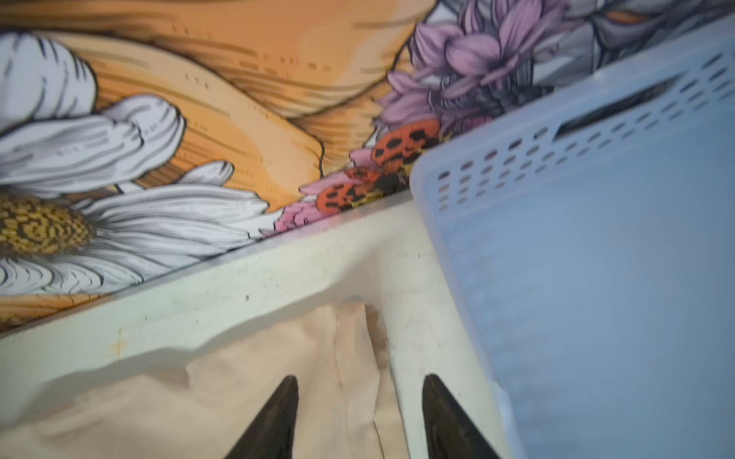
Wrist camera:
- What's the horizontal offset of the blue perforated plastic basket at x=596, y=278 from the tool tip in this view?
A. left by 17.1 cm
B. right by 17.1 cm
- B
- the depth at the blue perforated plastic basket at x=596, y=278?
A. 30.4 cm
B. 18.4 cm
- B
